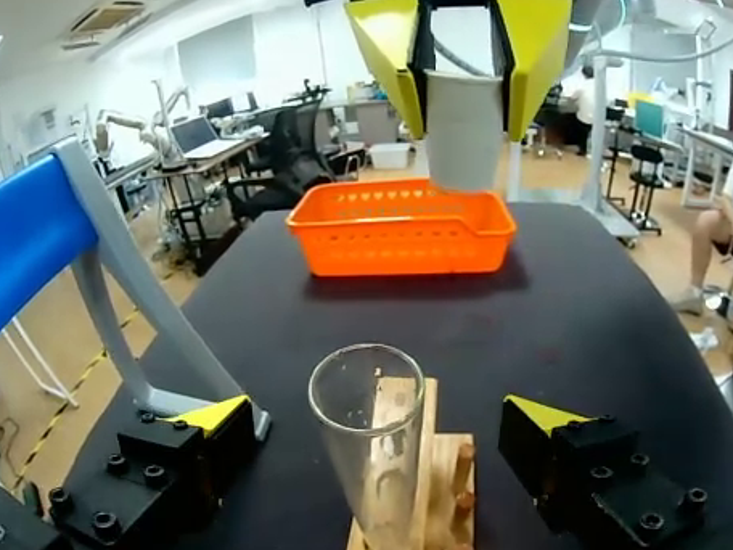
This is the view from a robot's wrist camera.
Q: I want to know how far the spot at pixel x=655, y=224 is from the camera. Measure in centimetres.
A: approx. 193.7 centimetres
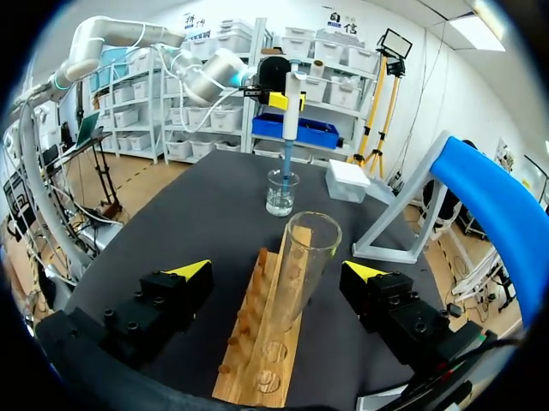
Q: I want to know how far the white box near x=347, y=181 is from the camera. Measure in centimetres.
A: approx. 44.3 centimetres
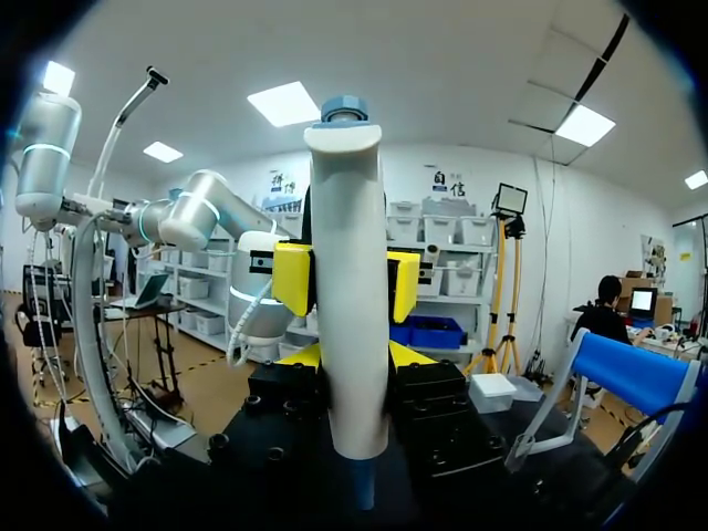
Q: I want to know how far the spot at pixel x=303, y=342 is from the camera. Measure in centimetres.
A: approx. 223.9 centimetres
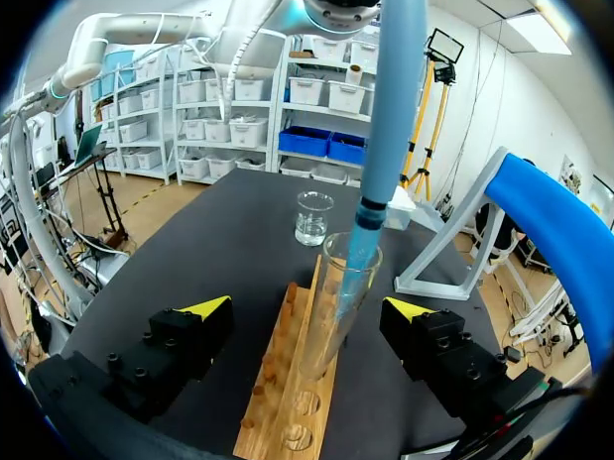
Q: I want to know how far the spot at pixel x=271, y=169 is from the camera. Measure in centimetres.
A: approx. 186.4 centimetres
